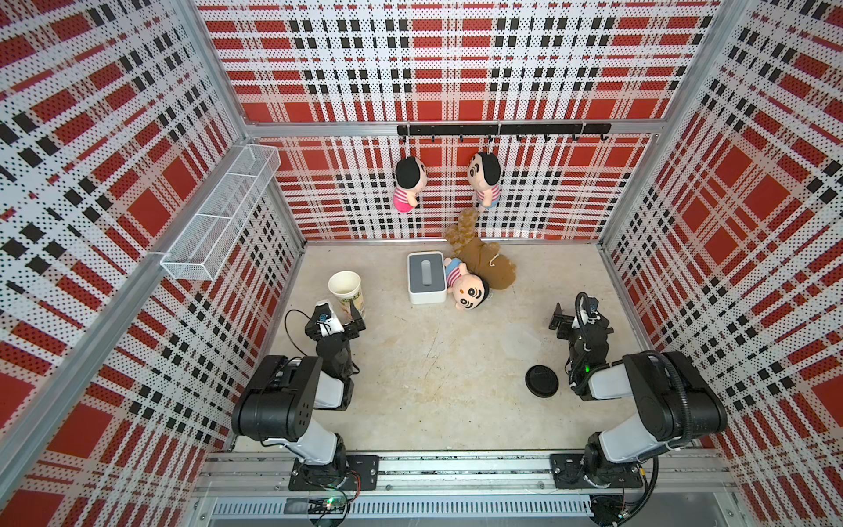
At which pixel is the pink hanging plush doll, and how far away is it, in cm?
(410, 175), 95.9 cm
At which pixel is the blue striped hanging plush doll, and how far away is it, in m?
(484, 170), 0.934 m
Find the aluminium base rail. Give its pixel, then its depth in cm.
(254, 490), 73.4 cm
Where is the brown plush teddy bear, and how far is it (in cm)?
(480, 257), 103.5 cm
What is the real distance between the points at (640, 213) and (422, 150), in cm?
74.9
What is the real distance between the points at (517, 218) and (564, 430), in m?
0.735
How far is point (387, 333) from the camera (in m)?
1.002
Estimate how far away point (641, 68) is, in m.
0.817
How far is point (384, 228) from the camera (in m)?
1.260
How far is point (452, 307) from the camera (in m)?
1.041
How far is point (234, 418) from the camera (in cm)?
45.3
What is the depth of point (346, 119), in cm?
91.2
